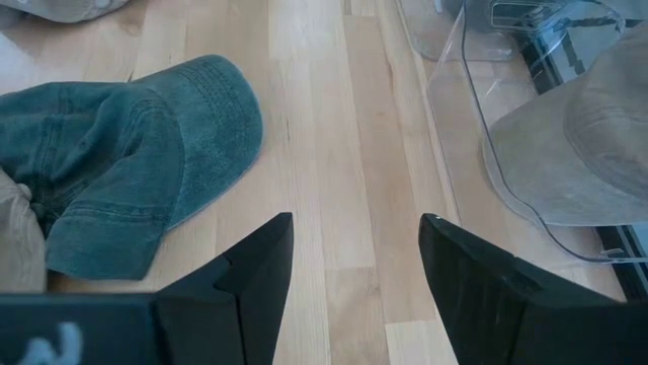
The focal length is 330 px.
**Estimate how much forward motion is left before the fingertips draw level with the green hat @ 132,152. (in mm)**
~164 millimetres

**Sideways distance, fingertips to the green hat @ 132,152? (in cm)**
left: 16.7 centimetres

